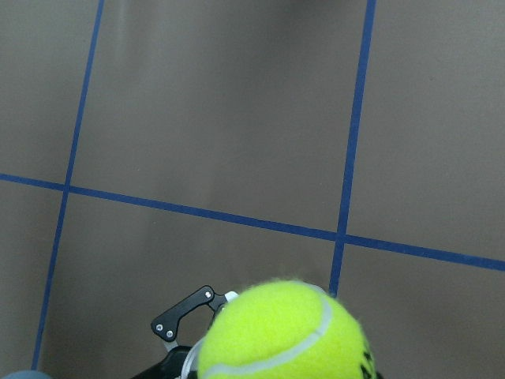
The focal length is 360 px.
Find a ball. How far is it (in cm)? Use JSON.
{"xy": [282, 331], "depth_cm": 12.0}
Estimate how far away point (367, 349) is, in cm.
12.3
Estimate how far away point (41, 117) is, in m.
0.570
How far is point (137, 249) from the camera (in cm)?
49.2
